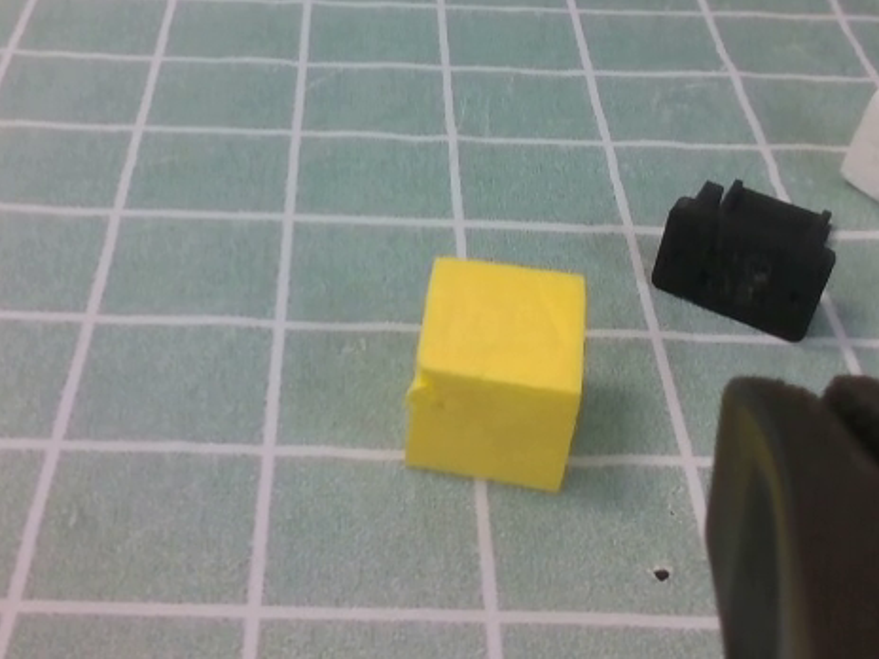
**Wiping the photo from its right edge toward its left edge, which gets reached sooner, the black bracket or the yellow block located at [497, 368]?
Options: the yellow block | the black bracket**
the black bracket

**If you crop this photo from the top edge downward, is the yellow block located at [497, 368] the last of the two to be cut away, compared with the black bracket?
Options: yes | no**
yes

**Relative to the black bracket, is the camera's pointing error a leftward one?
Options: no | yes**
yes

